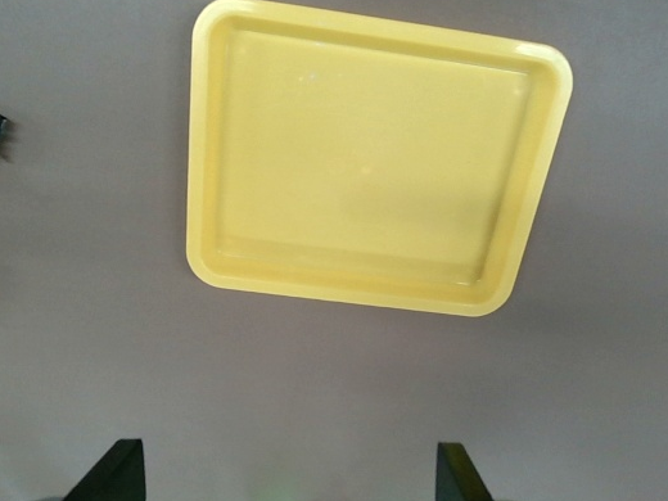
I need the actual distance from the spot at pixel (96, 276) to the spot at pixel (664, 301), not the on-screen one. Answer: 24.6 in
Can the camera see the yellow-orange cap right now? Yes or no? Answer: no
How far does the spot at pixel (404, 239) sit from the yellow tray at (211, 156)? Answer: 8.2 in
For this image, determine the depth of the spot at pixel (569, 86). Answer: 17.5 in
